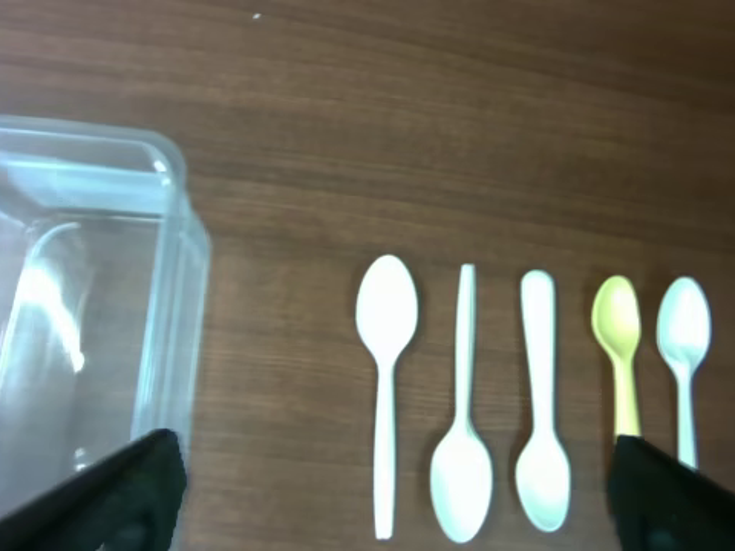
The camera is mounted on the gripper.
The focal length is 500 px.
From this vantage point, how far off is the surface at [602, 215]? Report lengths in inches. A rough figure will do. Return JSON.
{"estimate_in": 14}
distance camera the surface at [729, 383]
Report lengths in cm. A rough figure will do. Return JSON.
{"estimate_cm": 32}
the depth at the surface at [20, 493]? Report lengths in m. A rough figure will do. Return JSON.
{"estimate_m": 0.29}
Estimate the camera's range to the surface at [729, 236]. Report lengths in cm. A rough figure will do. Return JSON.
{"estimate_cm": 35}
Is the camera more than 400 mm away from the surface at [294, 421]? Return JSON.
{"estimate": false}
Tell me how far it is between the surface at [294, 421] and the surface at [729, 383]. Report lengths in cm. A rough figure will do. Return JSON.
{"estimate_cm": 29}
